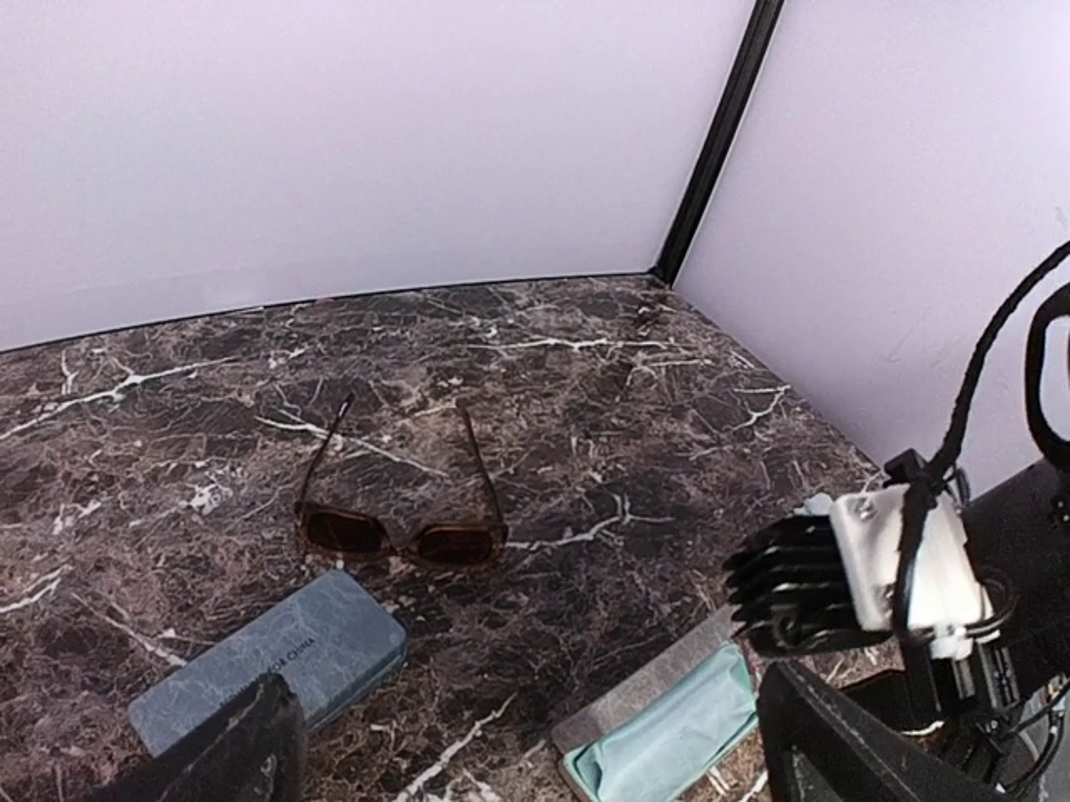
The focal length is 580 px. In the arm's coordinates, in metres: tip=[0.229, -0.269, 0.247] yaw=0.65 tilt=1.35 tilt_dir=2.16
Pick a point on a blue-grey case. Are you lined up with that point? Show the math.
Blue-grey case: at (328, 635)
Where the gripper would land, going straight down: below the picture
Error right in the picture ≈ -0.062 m
Error up in the picture ≈ 0.112 m
Picture right, in the arm's axes = (cos(yaw), sin(yaw)) = (cos(0.65), sin(0.65)) = (0.796, 0.605)
Picture up, in the arm's axes = (-sin(yaw), cos(yaw)) = (-0.605, 0.796)
Move = error right · picture right + error up · picture up = -0.062 · (0.796, 0.605) + 0.112 · (-0.605, 0.796) = (-0.117, 0.052) m
Goal = tip + move = (0.229, -0.269) + (-0.117, 0.052) = (0.112, -0.217) m
Length of the move = √((-0.117)² + 0.052²) = 0.128 m
Lined up (within 0.02 m)? 0.128 ≥ 0.02, so no
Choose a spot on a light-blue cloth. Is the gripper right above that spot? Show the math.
Light-blue cloth: at (652, 759)
Where the gripper would land, going straight down: below the picture
Error right in the picture ≈ 0.138 m
Error up in the picture ≈ 0.066 m
Picture right, in the arm's axes = (cos(yaw), sin(yaw)) = (cos(0.65), sin(0.65)) = (0.796, 0.605)
Picture up, in the arm's axes = (-sin(yaw), cos(yaw)) = (-0.605, 0.796)
Move = error right · picture right + error up · picture up = 0.138 · (0.796, 0.605) + 0.066 · (-0.605, 0.796) = (0.070, 0.136) m
Goal = tip + move = (0.229, -0.269) + (0.070, 0.136) = (0.299, -0.133) m
Length of the move = √(0.070² + 0.136²) = 0.153 m
Lined up (within 0.02 m)? 0.153 ≥ 0.02, so no
